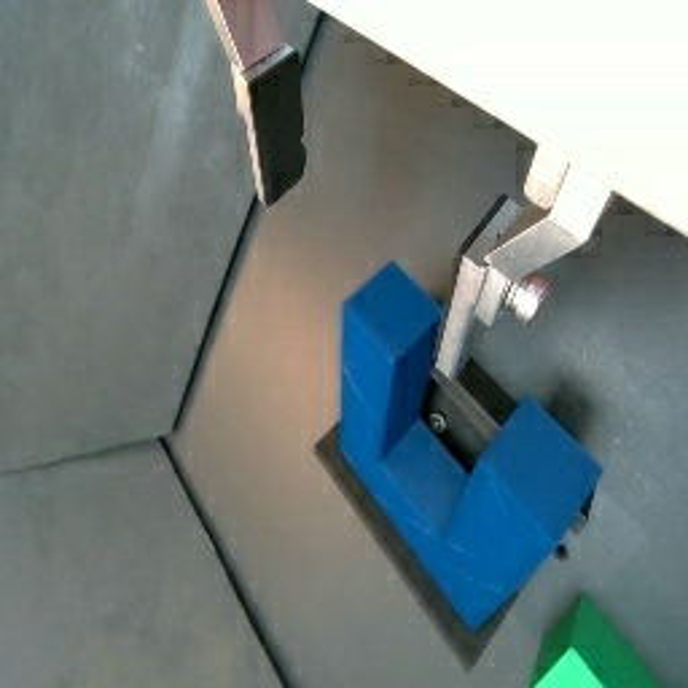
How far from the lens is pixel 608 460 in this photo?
0.199m

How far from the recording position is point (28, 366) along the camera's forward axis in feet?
1.206

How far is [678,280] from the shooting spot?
18.4 cm

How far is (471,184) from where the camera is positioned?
236 mm

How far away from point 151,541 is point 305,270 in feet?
0.747

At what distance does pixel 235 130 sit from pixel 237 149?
0.010 metres

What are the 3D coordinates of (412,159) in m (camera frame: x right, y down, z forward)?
(0.047, -0.085, 0.257)

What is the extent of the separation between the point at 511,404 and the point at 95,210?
0.318 metres

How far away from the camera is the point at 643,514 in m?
0.192

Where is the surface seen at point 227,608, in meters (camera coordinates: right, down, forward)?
(-0.089, 0.162, 0.338)

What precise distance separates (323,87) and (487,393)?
19.6cm

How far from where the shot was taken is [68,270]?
0.341 m

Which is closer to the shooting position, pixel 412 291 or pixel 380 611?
pixel 412 291

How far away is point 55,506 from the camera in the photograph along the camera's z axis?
384 mm

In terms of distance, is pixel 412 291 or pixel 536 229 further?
pixel 412 291

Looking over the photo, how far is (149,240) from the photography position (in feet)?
1.100

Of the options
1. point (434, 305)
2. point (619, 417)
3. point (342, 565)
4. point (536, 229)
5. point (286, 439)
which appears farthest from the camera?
point (286, 439)

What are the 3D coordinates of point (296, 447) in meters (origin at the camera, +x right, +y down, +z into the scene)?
(-0.029, 0.058, 0.313)

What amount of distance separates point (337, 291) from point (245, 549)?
7.12 inches

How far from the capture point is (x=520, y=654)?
0.223m

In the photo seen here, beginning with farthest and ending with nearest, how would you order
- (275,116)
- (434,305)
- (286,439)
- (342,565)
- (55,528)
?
(55,528) → (286,439) → (342,565) → (434,305) → (275,116)

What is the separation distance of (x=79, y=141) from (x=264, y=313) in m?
0.167

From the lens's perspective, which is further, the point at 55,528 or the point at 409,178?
the point at 55,528
